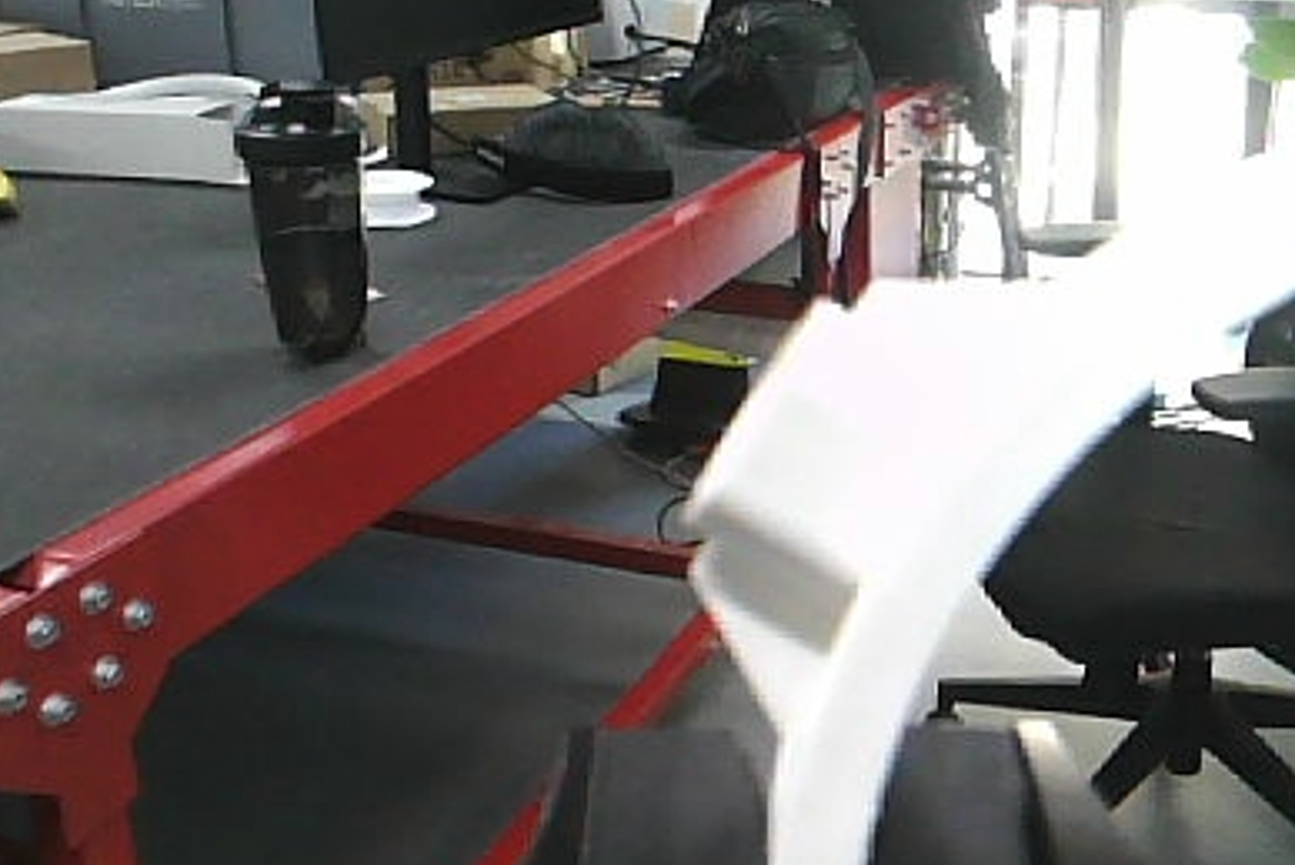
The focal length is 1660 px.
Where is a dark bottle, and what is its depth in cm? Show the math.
Position in the image: (295, 138)
Edges: (294, 83), (309, 360)
Apparent span = √((309 - 294)² + (360 - 83)²) = 277 px
Actual span ≈ 20.2 cm
Depth = focal length × actual span / apparent span = 1660 × 20.2 / 277 = 121.1 cm
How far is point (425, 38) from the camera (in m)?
1.660
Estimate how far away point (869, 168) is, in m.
2.226
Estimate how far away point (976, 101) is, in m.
2.567
